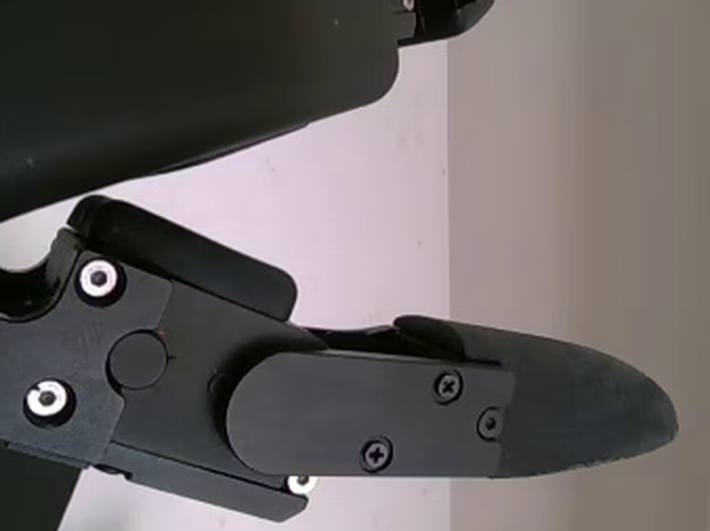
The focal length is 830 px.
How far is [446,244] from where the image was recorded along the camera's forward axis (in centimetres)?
54.1

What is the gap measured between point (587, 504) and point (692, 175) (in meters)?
0.222

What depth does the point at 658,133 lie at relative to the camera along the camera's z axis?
48.1 cm

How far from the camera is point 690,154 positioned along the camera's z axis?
476 mm

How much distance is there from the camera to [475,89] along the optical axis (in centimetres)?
52.0

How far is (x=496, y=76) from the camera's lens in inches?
20.18

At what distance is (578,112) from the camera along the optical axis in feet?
1.631

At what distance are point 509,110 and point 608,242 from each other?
10.1 cm

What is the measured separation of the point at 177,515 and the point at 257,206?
0.124 metres

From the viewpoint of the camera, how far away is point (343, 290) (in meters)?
0.413

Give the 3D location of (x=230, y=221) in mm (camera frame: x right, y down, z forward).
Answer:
(-49, -17, 320)

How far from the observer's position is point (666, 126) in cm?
47.8

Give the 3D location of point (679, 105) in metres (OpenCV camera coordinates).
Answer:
(0.184, -0.091, 0.473)

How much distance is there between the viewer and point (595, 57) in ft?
1.598

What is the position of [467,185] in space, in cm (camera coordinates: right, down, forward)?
(7.2, -5.1, 53.4)

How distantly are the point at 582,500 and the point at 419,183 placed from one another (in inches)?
9.30
